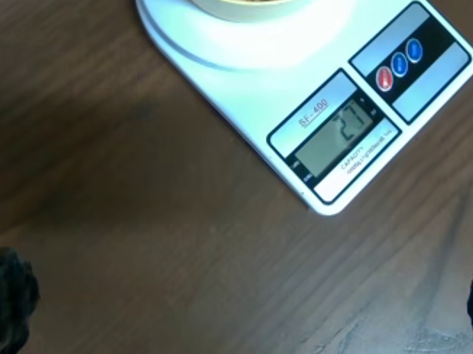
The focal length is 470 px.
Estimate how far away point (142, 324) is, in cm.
26.3
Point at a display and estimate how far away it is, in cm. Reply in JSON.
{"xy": [347, 123], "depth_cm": 28.7}
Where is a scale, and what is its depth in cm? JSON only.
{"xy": [329, 80], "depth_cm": 29.1}
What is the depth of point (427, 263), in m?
0.28
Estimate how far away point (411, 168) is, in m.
0.30
